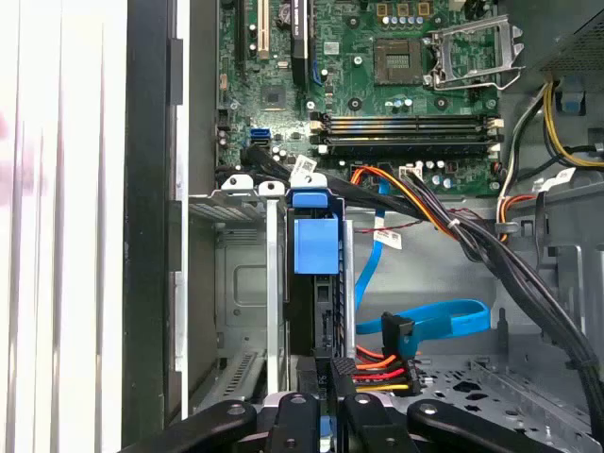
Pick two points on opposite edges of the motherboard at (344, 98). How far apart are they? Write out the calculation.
True size ≈ 23.7 cm
Edge pixels: (218, 98), (497, 98)
Size in the image = 497 - 218 = 279 px
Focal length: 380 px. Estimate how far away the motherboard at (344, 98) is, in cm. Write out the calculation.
Depth = focal length × true size / size in the image = 380 × 23.7 / 279 = 32.3 cm
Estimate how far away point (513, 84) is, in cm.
31.3
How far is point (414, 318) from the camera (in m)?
0.210
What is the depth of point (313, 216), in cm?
18.3
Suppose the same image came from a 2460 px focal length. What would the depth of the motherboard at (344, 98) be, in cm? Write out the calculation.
Depth = focal length × true size / size in the image = 2460 × 23.7 / 279 = 209.0 cm
